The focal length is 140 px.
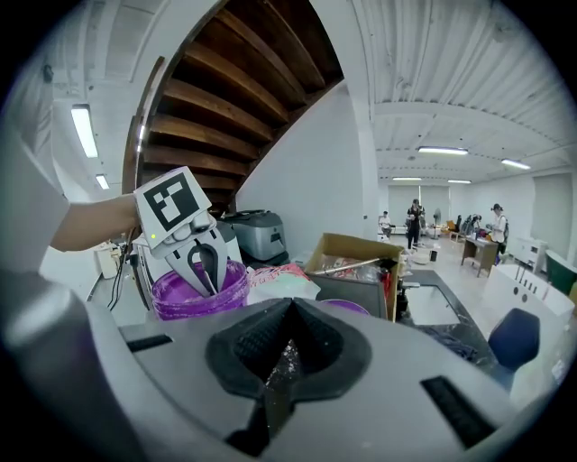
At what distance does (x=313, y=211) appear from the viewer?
1.441 metres

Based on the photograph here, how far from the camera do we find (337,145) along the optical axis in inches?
46.85

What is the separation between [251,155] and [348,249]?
144.8 cm

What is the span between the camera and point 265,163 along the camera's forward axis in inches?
61.65

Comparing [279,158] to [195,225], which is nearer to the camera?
[195,225]

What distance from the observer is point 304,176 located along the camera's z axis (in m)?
1.398

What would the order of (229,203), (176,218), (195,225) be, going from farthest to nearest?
1. (229,203)
2. (195,225)
3. (176,218)

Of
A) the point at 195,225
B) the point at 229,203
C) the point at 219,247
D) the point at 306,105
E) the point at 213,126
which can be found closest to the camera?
the point at 195,225

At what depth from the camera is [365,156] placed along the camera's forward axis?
4.171ft

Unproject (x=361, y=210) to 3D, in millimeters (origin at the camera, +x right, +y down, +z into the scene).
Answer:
(697, -201, 1242)

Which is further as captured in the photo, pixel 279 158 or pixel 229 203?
pixel 229 203

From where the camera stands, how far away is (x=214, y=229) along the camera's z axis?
0.663 feet

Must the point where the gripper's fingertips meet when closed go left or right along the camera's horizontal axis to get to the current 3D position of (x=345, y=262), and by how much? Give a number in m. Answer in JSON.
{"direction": "right", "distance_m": 0.389}

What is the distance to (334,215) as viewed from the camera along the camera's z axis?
135.5 centimetres

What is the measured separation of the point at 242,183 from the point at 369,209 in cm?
167.1

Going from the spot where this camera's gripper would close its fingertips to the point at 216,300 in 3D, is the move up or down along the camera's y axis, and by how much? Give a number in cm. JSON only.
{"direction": "down", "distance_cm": 3.8}

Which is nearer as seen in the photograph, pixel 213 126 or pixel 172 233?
pixel 172 233

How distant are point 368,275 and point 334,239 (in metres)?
0.333

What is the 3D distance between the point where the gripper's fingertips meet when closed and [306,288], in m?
0.257

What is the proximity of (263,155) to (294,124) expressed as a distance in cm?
51.4

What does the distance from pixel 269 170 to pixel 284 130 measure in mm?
499

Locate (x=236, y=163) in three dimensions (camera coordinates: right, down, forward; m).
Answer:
(-0.670, -0.829, 1.508)

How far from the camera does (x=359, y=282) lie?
1.464 ft

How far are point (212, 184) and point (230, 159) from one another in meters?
0.382

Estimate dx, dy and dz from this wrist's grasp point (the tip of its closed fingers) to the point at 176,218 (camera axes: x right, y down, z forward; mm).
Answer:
(-128, -67, 26)

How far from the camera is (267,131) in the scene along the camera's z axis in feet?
4.250

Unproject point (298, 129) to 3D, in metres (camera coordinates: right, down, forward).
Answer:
(0.085, -1.120, 1.293)
